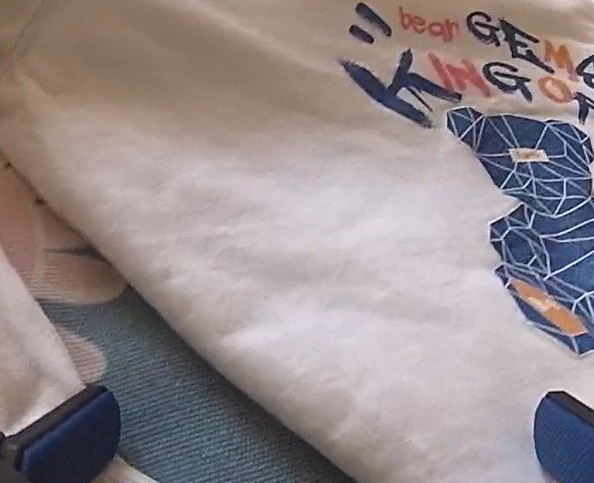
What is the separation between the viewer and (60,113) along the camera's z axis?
188mm

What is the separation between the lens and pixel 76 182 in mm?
177

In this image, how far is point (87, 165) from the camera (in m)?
0.180

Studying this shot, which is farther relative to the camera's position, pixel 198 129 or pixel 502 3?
pixel 502 3

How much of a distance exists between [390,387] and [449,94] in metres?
0.140

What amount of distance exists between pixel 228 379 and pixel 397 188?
0.293 ft

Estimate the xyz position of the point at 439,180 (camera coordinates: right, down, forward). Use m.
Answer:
(0.050, -0.021, 0.220)

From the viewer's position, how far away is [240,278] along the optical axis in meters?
0.172

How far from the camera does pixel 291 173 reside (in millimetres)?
204

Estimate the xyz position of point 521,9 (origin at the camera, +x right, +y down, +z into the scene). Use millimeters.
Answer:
(108, -114, 285)

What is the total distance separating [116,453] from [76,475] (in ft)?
0.108

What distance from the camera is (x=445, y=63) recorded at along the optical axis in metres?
0.256

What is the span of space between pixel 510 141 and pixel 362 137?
65mm

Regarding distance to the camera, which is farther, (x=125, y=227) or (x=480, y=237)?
(x=480, y=237)

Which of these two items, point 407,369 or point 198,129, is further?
point 198,129

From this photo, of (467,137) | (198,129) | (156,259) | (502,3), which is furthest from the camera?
(502,3)

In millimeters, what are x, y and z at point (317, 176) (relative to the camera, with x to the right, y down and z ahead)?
(7, -21, 206)

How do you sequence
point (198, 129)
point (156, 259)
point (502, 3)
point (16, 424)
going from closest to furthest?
point (16, 424), point (156, 259), point (198, 129), point (502, 3)

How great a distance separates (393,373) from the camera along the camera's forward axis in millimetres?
158

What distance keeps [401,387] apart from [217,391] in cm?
4.8

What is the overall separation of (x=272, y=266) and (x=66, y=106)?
84mm

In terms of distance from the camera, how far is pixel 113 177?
0.180 m

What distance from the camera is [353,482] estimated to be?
158 mm
